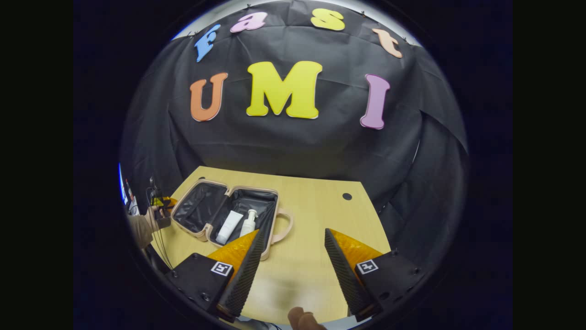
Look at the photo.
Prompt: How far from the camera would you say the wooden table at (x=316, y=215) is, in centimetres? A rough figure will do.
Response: Roughly 63cm

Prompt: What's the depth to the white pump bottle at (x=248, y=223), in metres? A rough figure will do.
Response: Roughly 0.51m

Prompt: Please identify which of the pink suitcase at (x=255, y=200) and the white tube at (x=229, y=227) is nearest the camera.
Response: The white tube

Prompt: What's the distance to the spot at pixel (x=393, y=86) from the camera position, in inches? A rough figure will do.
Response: Roughly 20in

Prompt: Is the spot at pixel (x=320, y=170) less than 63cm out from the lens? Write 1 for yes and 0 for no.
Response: 0

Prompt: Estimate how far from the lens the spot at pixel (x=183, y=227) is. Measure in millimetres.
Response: Roughly 432mm

